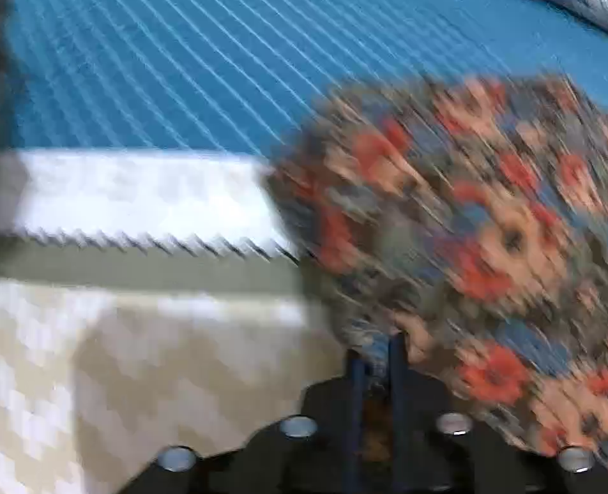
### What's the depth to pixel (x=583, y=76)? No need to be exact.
About 10 inches

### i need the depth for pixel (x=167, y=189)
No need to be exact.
About 6 inches

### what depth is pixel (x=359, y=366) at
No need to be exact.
About 4 inches

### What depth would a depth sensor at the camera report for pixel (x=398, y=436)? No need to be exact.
About 3 inches

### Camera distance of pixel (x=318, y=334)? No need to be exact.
About 6 inches

